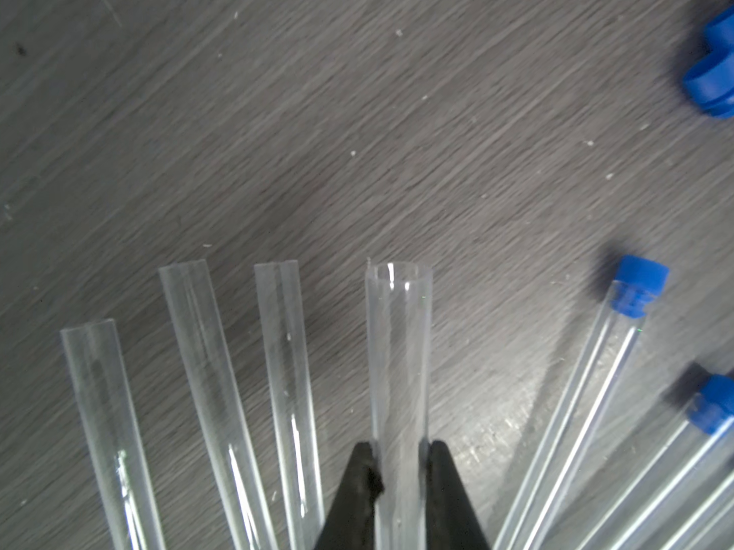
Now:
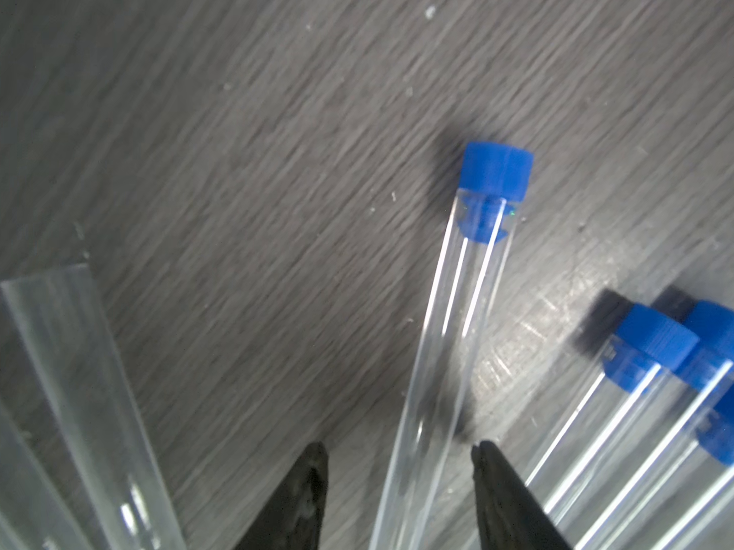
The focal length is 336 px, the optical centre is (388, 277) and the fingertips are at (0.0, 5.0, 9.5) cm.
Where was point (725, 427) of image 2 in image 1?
out of view
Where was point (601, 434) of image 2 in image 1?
[685, 466]
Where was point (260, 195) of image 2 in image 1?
[485, 261]
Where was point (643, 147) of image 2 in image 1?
[726, 274]
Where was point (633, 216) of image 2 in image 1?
[715, 316]
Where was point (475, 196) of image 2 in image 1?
[629, 287]
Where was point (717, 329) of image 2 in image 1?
out of view
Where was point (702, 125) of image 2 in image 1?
out of view
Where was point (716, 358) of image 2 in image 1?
out of view
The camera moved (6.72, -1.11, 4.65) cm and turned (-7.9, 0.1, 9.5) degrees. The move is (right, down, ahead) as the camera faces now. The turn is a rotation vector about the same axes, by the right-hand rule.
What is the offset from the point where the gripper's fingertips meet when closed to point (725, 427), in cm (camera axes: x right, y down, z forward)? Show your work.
Same point in image 1: out of view, so can't triangulate
Depth by eye ≈ 9.6 cm
Right of the camera ≈ 9.7 cm
Down from the camera ≈ 4.0 cm
From the fingertips = (right, down, depth) - fingertips = (9.7, 4.0, 9.6) - (0.0, 5.0, 9.5) = (9.7, -1.0, 0.1) cm
Is that point where the fingertips would close? no
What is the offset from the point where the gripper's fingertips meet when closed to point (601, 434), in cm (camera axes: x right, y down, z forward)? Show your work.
Same point in image 1: (685, 466)
Lens distortion: small
With the camera's turn undone = (685, 466) rotated by (7.9, -0.1, -9.5) degrees = (690, 362)
Parallax in x = 690 - 601 = 89 px
Pixels from centre = 690 - 388 = 302 px
Depth = (focal length · move right - pixels from centre · move ahead) / parallax = (336 · 6.72 - 302 · 4.65) / 89 = (2257.92 - 1404.3) / 89 = 853.62 / 89 = 9.6 cm
Right of the camera ≈ 6.1 cm
Down from the camera ≈ 4.2 cm
From the fingertips = (right, down, depth) - fingertips = (6.1, 4.2, 9.6) - (0.0, 5.0, 9.5) = (6.1, -0.8, 0.1) cm
Is that point where the fingertips would close? no
